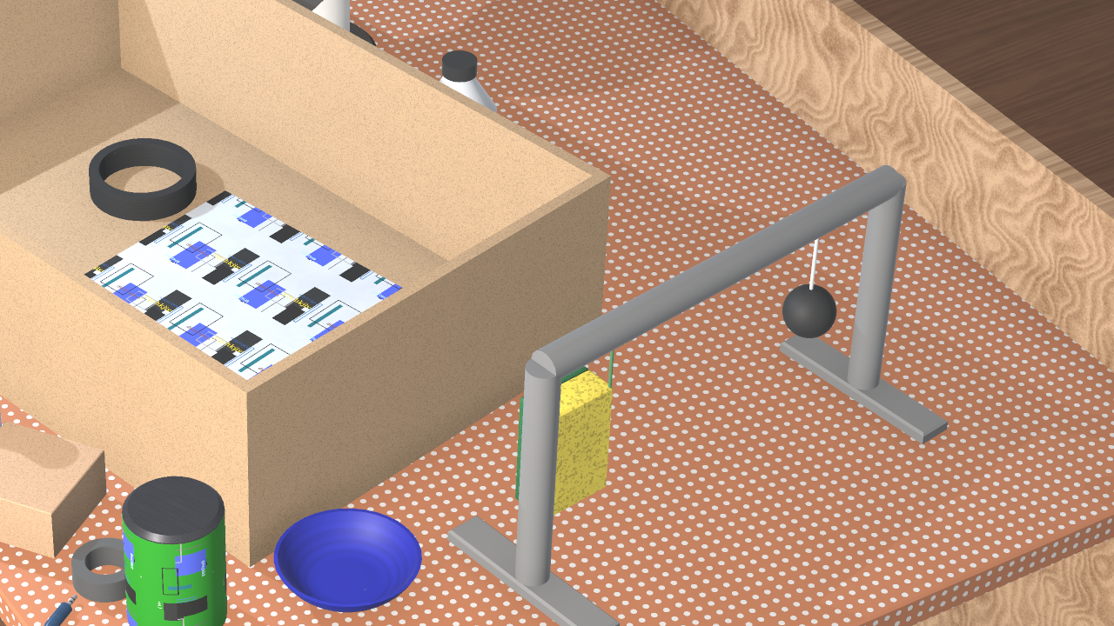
Input: is the roll of tape at (146, 201) thinner than 0.1 ft across
Return JSON.
Output: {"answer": false}
Input: Estimate the camera's range to the roll of tape at (146, 201). (Unit: feet) Return JSON.
Output: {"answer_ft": 9.0}
